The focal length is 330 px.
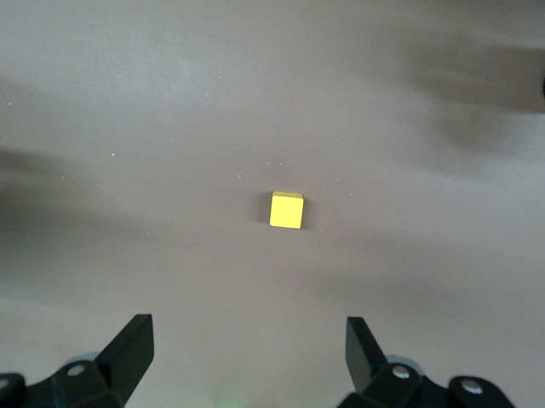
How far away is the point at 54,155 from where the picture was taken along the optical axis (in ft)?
1.861

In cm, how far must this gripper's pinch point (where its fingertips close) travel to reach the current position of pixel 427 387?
8.5

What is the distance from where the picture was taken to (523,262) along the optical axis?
0.583 m

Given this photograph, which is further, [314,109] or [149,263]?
[149,263]

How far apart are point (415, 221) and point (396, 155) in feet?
0.398

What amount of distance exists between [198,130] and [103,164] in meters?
0.179

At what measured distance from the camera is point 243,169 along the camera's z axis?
0.564 meters

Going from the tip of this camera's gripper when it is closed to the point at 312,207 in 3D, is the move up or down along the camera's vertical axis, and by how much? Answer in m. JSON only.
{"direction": "up", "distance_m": 0.055}

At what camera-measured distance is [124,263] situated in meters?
0.605

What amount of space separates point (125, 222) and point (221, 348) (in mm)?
302

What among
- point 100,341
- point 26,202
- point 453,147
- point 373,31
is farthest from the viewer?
point 100,341

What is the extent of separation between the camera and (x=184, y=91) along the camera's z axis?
540 mm

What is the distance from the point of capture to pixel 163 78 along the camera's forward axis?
21.11 inches

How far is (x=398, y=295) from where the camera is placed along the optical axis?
1.978 ft

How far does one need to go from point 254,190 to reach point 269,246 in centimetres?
10.5

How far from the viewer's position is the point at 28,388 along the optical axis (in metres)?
0.105

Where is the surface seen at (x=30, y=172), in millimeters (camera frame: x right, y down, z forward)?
(-430, -57, 574)

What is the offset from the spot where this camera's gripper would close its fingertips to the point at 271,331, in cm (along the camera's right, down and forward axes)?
(0.4, 18.2, 46.2)

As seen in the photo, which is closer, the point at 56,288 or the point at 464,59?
the point at 464,59

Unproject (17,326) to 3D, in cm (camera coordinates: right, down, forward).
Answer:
(-50.2, 23.8, 63.8)

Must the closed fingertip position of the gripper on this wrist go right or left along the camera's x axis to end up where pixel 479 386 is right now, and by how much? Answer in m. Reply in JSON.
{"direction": "right", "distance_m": 0.070}

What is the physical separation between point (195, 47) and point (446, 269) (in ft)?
1.892

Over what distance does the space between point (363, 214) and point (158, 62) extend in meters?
0.425

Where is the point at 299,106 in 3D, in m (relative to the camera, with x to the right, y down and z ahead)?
(0.040, -0.162, 0.540)

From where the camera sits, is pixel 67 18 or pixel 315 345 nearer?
pixel 67 18

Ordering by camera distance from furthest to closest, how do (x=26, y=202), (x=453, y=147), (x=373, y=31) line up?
(x=26, y=202) > (x=453, y=147) > (x=373, y=31)

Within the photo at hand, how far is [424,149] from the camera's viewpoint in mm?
548
